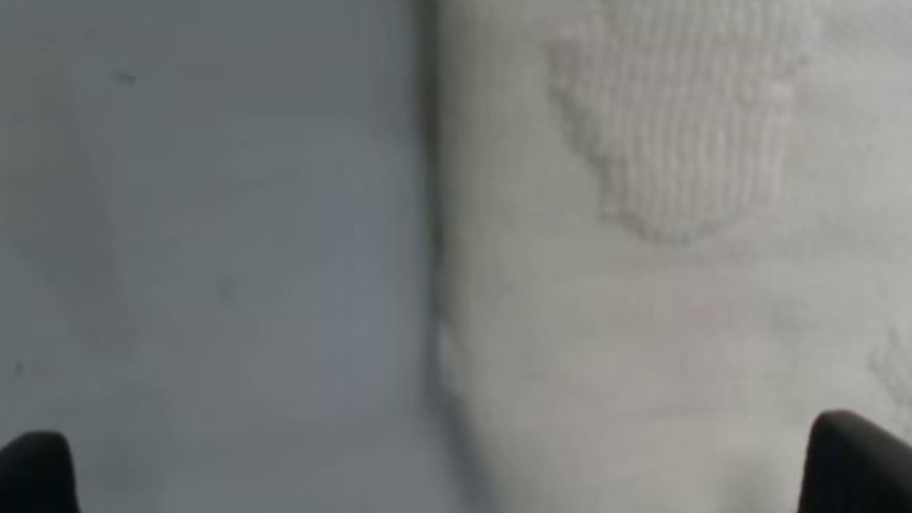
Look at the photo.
How should I move, left or right, to get my gripper in line with the cream towel near <667, 215>? Reply in plain English.
Right!
To have my jaws aim straight at the cream towel near <667, 215>, which way in my camera view: up or down? Reply in plain English.
Up.
Along the approach direction, how far is the cream towel near <667, 215> past the fingertips (centimeters)? Reply in plain English.
Close to 1.1 centimetres.
